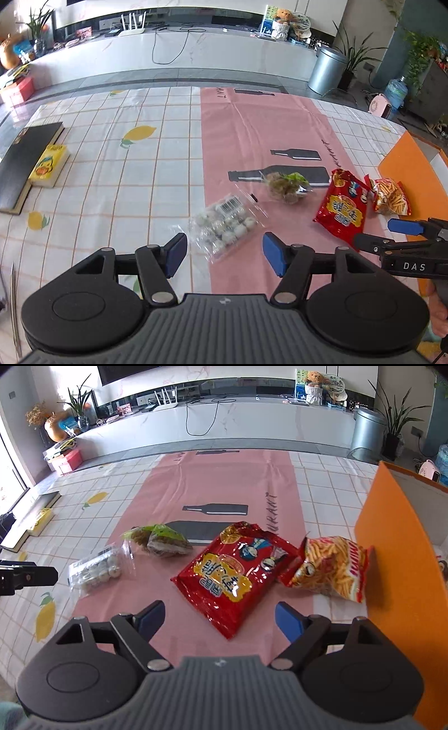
Input: Work out how far pixel column 191, row 109 is from the camera's viewpoint.
Output: 15.3 inches
Input: I'd like to know how much farther pixel column 260, row 84 is than pixel column 248, row 184 from where the camera is.
Output: 43.7 inches
Input: Can you see whether pixel column 257, row 192 or pixel column 217, row 131 is farther from the camera?
Output: pixel column 217, row 131
Input: From where this photo was taken, how far away is pixel column 329, row 175?
Output: 13.2 inches
